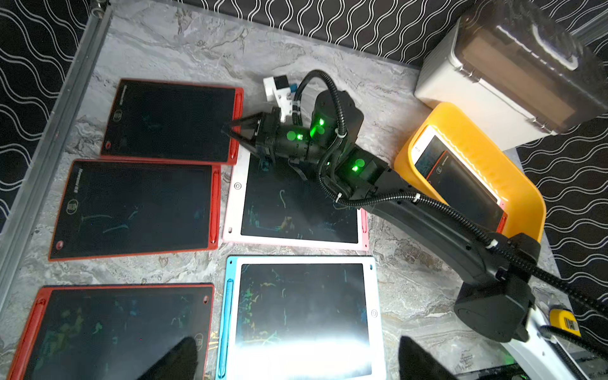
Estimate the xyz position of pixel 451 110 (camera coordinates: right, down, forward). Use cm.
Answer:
(37.6, -16.9, 52.9)

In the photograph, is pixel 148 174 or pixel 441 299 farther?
pixel 441 299

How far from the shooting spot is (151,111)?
397 mm

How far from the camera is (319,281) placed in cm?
39.3

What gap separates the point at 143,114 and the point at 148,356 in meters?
0.37

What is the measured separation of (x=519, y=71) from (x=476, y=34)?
119 mm

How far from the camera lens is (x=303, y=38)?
0.55m

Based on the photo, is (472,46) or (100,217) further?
(472,46)

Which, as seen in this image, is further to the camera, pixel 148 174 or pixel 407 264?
pixel 407 264

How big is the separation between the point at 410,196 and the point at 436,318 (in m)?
0.33

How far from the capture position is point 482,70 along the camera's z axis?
1.563 ft

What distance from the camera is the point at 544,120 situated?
1.643ft

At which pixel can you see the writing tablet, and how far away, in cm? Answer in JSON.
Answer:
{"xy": [168, 119], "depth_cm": 40.0}

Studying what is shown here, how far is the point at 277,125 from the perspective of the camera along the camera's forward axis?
31.6 centimetres

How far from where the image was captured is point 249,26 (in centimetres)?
51.1

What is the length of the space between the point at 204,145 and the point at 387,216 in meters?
0.34

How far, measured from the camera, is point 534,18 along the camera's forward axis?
1.466 ft

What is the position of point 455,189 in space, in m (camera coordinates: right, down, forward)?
(0.387, 0.016, 0.531)
